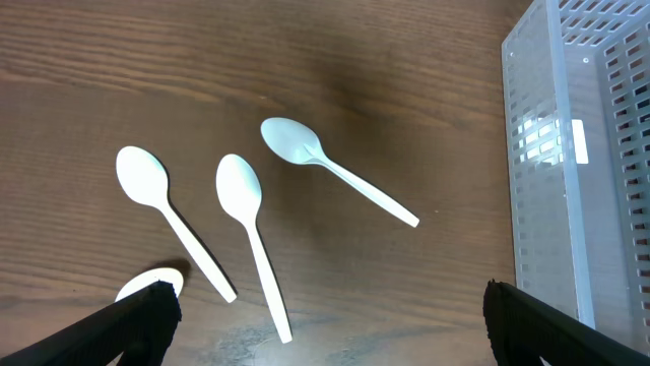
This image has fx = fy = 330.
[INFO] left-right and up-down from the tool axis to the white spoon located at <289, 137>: left 0.034 m / down 0.024 m
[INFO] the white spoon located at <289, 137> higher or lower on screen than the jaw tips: higher
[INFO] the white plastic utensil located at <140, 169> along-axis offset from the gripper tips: 0.196 m
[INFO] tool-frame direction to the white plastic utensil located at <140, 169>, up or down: down
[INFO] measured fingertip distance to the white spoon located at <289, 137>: 0.224 m
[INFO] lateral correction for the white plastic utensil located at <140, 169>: left 0.166 m
